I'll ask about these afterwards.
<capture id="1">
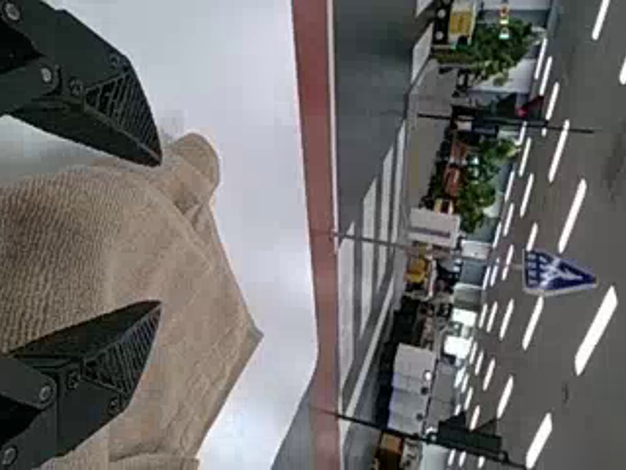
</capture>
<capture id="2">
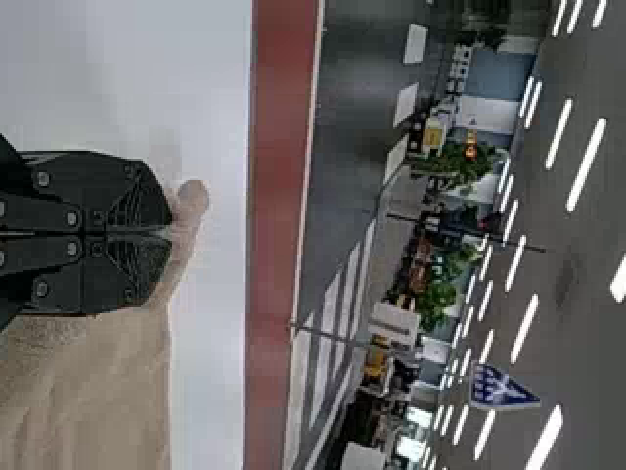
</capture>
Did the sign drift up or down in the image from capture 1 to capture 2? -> down
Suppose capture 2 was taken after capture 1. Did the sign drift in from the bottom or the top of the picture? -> the top
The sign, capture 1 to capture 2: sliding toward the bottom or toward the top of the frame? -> toward the bottom
